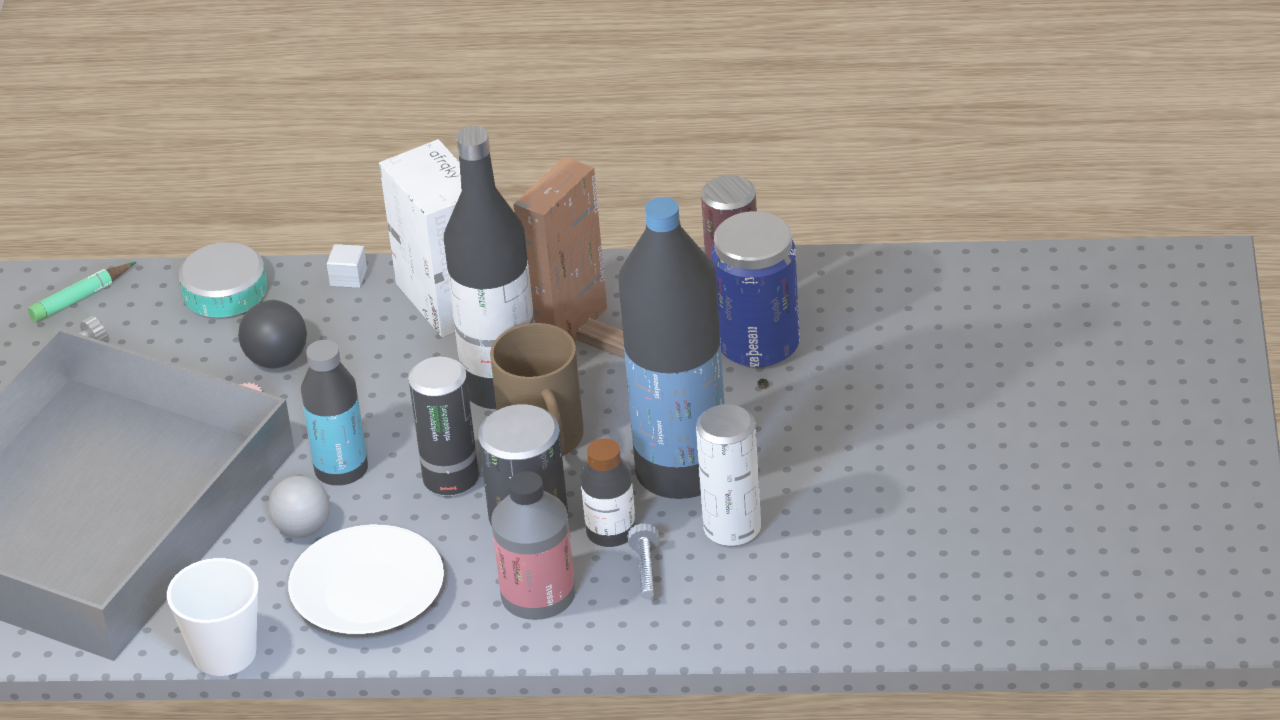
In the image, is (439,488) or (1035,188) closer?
(439,488)

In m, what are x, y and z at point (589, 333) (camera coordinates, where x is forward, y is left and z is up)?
(3.563, 0.049, 0.026)

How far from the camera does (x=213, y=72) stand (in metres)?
5.12

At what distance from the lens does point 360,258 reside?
3653 millimetres

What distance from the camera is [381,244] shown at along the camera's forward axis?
4.81m

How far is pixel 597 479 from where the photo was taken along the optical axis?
3307 mm

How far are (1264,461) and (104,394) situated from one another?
1115 millimetres

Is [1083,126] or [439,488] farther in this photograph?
[1083,126]

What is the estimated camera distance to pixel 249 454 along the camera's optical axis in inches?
134.08

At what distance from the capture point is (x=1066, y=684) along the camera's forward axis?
321.3 centimetres

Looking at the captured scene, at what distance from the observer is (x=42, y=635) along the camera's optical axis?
3.31 meters

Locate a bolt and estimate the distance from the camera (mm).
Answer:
[644, 546], 3323 mm

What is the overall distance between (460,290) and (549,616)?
0.34m

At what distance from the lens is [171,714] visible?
4182 millimetres

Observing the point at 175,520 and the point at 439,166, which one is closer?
the point at 175,520

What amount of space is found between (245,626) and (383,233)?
5.411ft

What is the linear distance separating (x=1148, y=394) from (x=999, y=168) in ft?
4.63

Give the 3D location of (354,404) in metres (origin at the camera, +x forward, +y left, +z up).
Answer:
(3.394, 0.265, -0.041)
